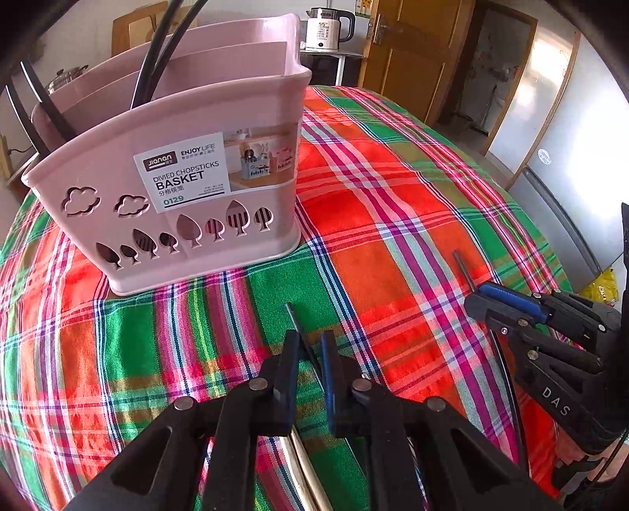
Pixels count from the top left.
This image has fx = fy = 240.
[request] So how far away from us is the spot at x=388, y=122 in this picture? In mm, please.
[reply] 295 mm
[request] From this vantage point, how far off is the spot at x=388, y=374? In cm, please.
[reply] 12 cm
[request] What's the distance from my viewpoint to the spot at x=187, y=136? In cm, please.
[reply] 7 cm
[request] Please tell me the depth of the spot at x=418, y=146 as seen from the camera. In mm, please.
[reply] 257 mm
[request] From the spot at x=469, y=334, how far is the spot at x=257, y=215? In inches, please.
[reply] 6 in
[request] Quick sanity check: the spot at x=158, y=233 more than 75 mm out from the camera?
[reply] yes
